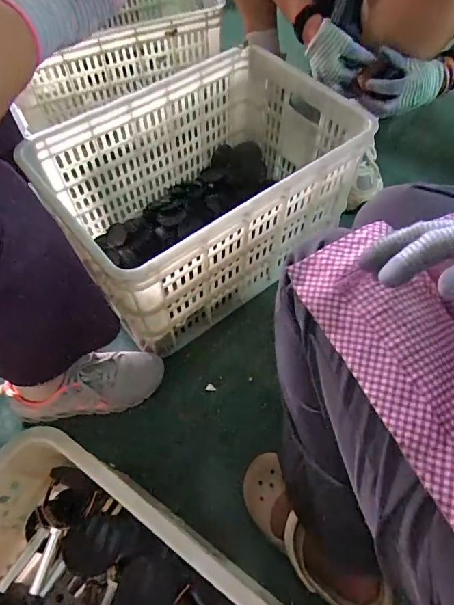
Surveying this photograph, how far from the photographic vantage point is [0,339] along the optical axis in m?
0.562

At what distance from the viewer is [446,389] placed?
1.214 feet

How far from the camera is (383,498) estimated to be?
14.75 inches

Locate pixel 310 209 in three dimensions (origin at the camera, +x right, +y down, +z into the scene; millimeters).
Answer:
(158, -177, 770)

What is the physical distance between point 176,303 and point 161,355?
14.7cm

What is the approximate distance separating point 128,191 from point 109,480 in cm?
69.5

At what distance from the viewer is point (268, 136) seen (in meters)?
1.004

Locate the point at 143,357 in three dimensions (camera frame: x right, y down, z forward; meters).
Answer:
(-0.155, 0.101, 0.745)

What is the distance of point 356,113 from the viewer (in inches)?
31.51

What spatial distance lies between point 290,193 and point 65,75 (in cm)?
73.3

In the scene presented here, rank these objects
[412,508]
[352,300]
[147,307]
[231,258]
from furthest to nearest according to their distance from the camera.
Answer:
[231,258] > [147,307] > [352,300] > [412,508]

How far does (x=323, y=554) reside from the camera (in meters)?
0.568

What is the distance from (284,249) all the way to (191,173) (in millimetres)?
369

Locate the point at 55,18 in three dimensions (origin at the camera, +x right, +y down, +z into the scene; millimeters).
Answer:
(-178, -294, 416)

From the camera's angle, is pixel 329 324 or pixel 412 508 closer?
pixel 412 508

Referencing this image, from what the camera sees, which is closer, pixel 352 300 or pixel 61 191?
pixel 352 300

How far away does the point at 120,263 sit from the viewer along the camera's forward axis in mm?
916

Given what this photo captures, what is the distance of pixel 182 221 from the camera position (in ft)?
3.112

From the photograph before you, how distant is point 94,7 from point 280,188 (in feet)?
1.101

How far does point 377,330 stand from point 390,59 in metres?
0.682

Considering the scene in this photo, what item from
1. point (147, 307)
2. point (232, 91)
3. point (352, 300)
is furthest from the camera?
point (232, 91)

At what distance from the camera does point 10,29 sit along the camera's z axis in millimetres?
376

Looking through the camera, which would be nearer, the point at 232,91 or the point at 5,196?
the point at 5,196
